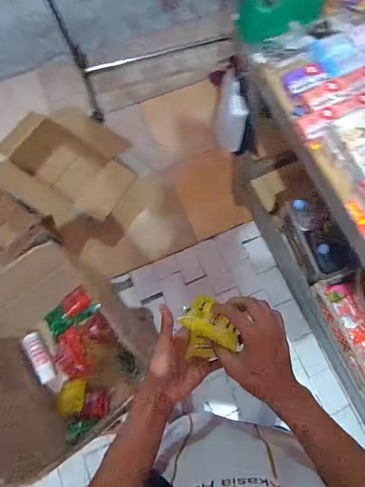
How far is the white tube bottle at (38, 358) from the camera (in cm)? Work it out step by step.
Edges: (28, 333), (51, 381)
Physical size ≈ 13.9 cm
Size in pixels = √((51 − 28)² + (381 − 333)²) = 53 px
Focal length ≈ 350 px
Depth = focal length × physical size ÷ size in pixels = 350 × 13.9 ÷ 53 = 91.8 cm
